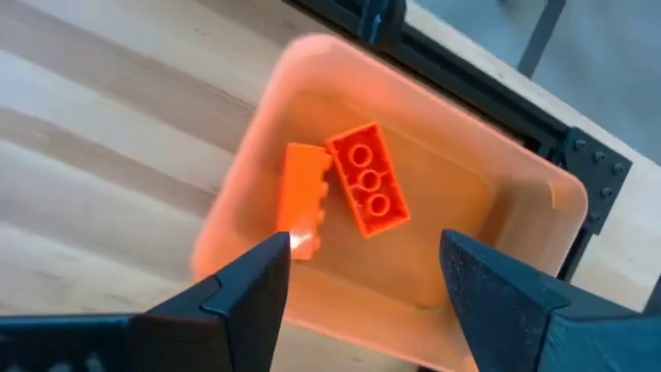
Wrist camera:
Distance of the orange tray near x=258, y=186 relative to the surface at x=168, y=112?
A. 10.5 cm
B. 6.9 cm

B. 6.9 cm

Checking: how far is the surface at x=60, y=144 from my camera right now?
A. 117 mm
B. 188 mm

B. 188 mm

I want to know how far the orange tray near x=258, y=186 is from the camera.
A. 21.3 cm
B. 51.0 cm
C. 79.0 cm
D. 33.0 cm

A. 21.3 cm

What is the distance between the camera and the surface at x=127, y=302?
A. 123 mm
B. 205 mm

B. 205 mm

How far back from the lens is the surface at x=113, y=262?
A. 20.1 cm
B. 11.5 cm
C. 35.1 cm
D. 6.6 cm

A. 20.1 cm

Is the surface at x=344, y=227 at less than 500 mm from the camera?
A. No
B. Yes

B. Yes

